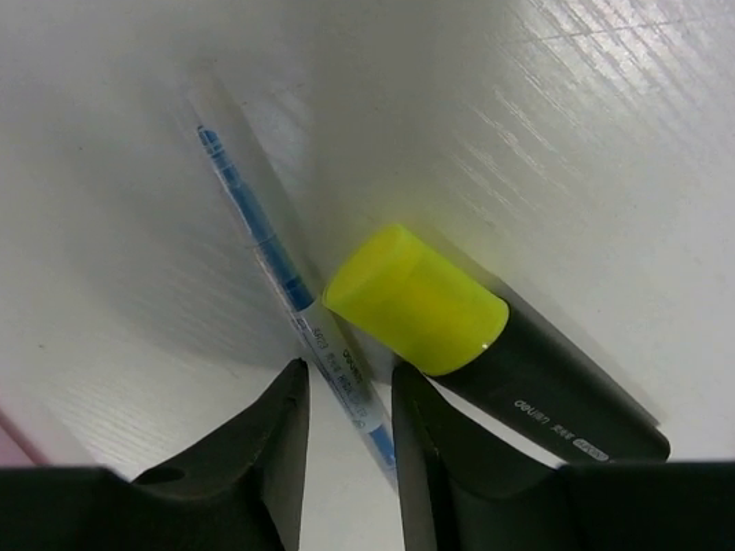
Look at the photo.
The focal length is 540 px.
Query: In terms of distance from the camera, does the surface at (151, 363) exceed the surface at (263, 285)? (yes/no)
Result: yes
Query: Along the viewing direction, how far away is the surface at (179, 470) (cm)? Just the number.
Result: 7.5
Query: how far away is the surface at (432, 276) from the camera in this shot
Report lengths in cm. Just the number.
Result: 11.4
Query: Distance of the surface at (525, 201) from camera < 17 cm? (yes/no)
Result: yes
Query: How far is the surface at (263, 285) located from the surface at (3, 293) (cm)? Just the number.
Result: 7.3
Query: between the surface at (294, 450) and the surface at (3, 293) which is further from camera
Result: surface at (3, 293)
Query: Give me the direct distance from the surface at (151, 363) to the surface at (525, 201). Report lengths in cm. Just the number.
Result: 11.2
